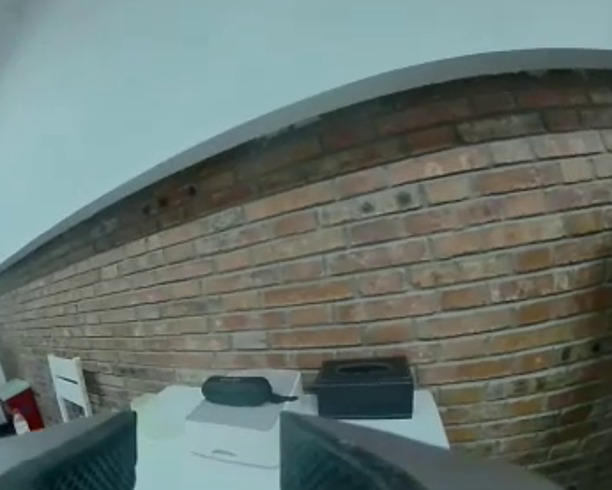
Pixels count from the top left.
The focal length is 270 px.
In this picture, how far from the camera is pixel (20, 236) (mm)? Tell me briefly. Close to 736 millimeters.
Can you tell how far pixel (276, 317) is from the camera (mm)? Tell me briefly. Around 681 millimeters.
I'd like the distance from the camera to pixel (156, 85). I need it in mm. Tell me briefly. Approximately 580 millimeters.
How far is pixel (59, 305) from me, looking through this camera (mm)? Tell me briefly. Close to 881 millimeters.
What's the depth of pixel (163, 193) in this frame (mm)? Tell me briefly. About 743 millimeters from the camera.
What is the depth separation between pixel (359, 128) and pixel (80, 310), the farther of the two (mm)? Answer in a sentence. Pixel (80, 310) is 204 millimeters farther back.
